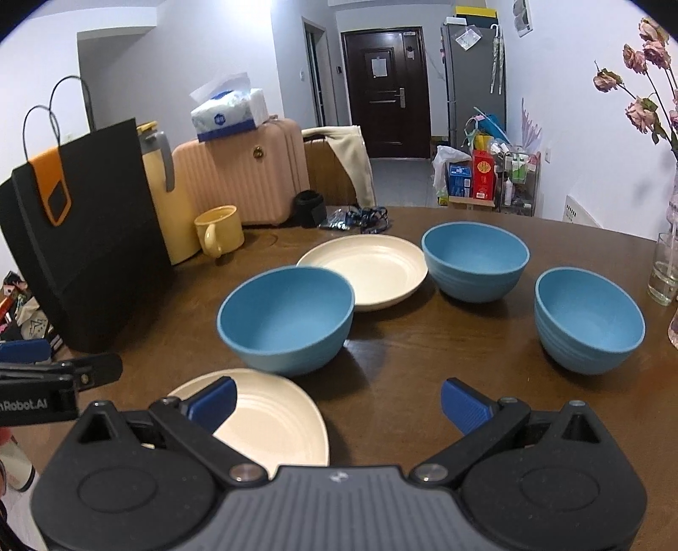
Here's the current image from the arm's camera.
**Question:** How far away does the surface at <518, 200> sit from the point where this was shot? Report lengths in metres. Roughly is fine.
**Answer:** 1.86 m

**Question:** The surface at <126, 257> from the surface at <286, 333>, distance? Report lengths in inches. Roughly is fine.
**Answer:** 13 in

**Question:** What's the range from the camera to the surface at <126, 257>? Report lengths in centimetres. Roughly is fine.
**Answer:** 46 cm

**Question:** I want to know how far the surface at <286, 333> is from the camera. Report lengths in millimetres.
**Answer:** 381 mm

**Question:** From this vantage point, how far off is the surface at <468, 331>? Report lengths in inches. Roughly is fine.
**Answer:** 14 in

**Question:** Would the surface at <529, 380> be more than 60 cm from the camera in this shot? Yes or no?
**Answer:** No

